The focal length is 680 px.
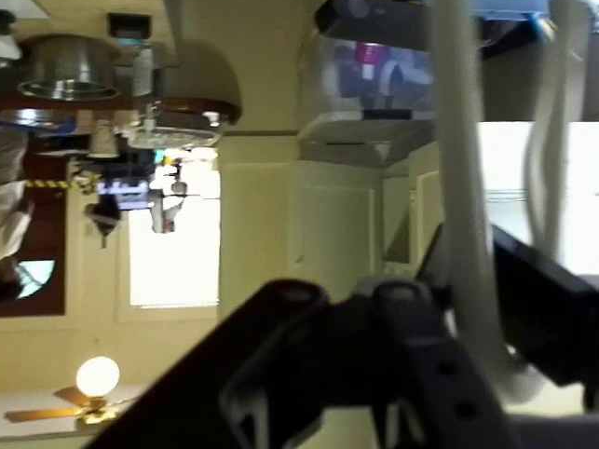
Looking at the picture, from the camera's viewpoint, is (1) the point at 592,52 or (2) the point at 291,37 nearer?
(1) the point at 592,52

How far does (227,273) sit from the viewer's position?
2.197 meters

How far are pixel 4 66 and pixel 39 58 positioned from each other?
182 millimetres

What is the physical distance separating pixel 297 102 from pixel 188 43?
17.21 inches

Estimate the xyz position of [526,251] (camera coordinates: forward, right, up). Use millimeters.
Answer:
(143, 48, -6)

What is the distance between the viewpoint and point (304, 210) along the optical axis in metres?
2.070

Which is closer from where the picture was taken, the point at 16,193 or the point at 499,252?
the point at 499,252

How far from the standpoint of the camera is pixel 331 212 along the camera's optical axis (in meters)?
2.150

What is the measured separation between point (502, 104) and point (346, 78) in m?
0.474

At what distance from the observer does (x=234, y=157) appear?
2.242 m

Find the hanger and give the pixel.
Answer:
(466, 85)

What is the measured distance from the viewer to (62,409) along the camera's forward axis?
4391 millimetres

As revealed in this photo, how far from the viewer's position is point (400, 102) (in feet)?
5.773

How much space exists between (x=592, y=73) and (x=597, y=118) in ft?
0.343

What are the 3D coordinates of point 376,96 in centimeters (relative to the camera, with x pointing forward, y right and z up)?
(177.1, 20.4, 33.7)

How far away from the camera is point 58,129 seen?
2.214m

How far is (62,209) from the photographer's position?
4.774 metres

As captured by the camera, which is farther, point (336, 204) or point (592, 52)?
point (336, 204)
